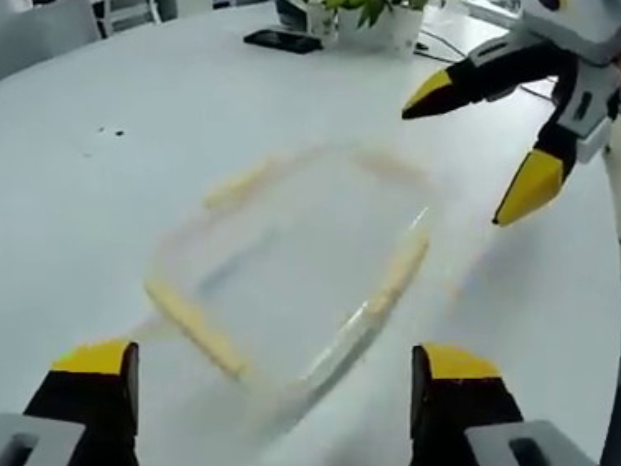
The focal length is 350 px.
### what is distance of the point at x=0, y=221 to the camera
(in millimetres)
251 millimeters

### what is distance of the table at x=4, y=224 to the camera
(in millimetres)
249 millimeters

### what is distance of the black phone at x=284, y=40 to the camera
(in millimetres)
664 millimeters

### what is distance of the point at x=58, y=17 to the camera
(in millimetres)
647 millimeters

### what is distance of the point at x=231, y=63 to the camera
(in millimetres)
569 millimeters

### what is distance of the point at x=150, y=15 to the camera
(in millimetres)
2396 millimeters

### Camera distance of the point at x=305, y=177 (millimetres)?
338 millimeters

